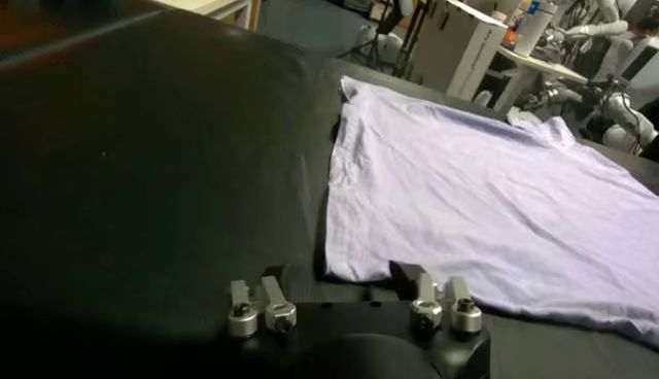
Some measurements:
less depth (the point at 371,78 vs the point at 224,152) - The point at 224,152.
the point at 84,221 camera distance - 9 inches.
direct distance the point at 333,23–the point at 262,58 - 175 inches.
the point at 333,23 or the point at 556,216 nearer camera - The point at 556,216.
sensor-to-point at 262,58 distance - 21 inches.
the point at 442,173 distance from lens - 15 inches.
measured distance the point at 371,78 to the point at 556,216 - 14 inches.
